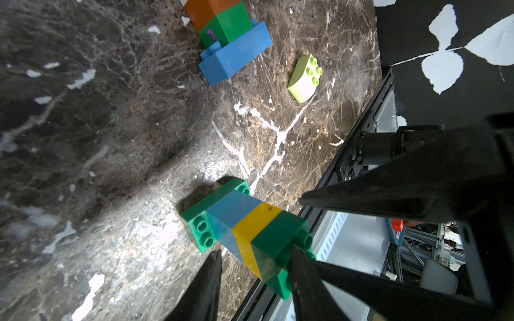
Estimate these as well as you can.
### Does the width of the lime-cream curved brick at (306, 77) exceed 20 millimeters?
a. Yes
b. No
a

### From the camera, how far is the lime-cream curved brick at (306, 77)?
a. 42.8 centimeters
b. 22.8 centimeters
b

